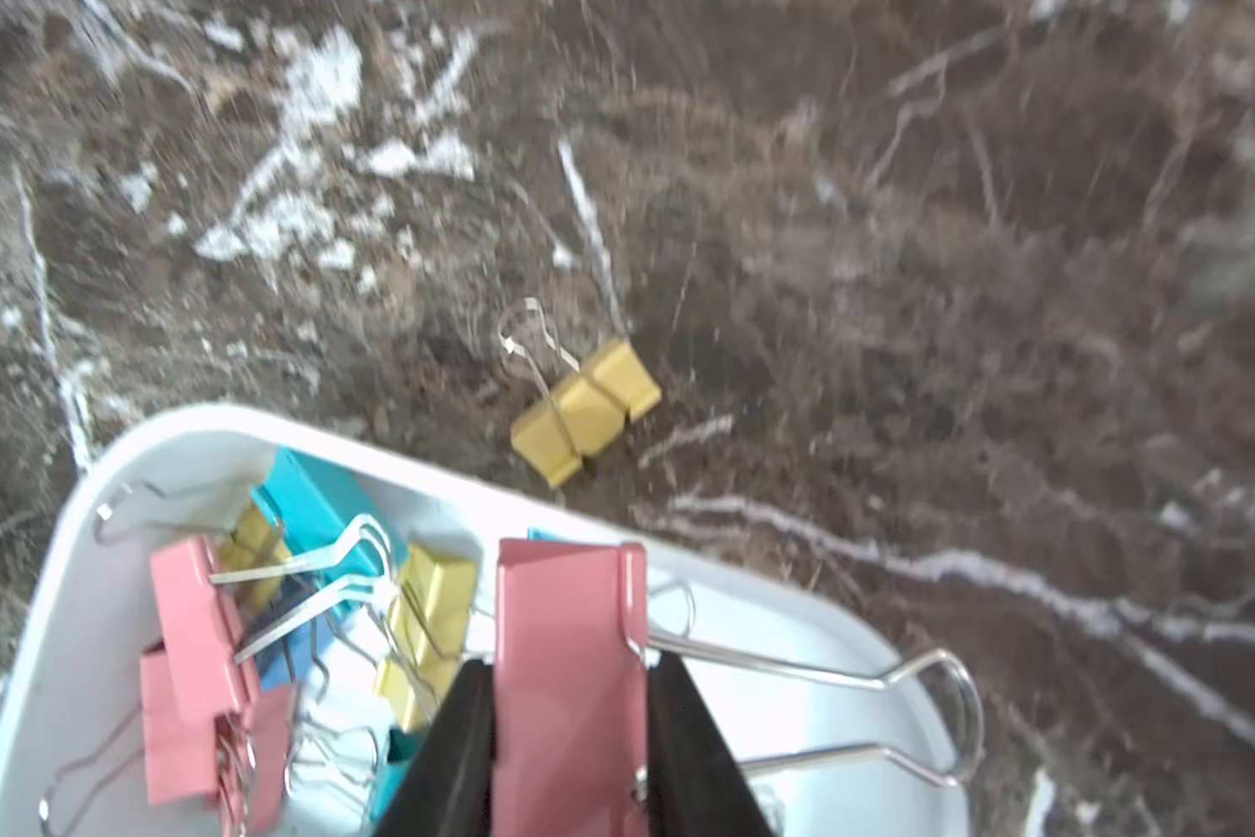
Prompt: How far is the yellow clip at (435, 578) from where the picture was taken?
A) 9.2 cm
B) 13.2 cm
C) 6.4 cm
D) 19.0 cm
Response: D

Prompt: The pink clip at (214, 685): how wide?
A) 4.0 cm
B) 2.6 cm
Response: B

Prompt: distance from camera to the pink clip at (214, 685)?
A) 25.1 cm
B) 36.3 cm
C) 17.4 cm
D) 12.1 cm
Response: C

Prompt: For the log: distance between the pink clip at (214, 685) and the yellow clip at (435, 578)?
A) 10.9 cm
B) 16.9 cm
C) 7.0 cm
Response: C

